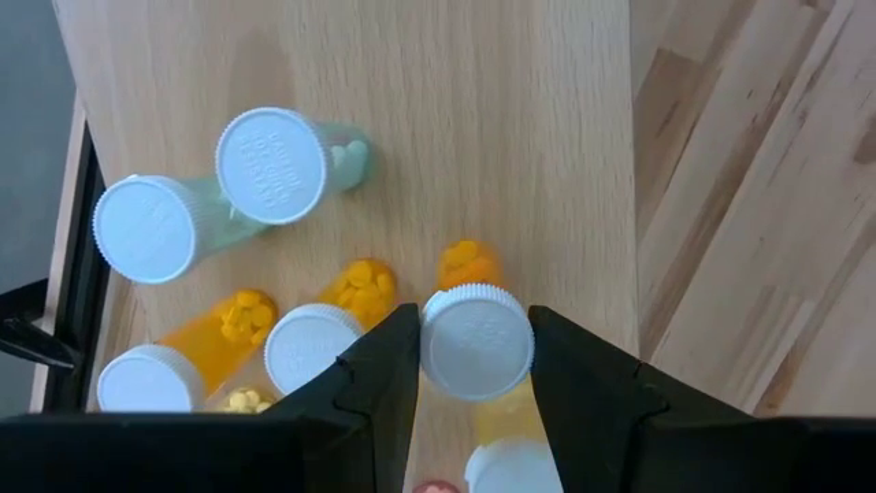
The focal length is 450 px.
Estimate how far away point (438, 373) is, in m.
0.095
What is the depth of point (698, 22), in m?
0.271
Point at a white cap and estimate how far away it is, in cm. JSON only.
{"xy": [151, 382], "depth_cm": 11.5}
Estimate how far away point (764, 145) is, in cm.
28.6
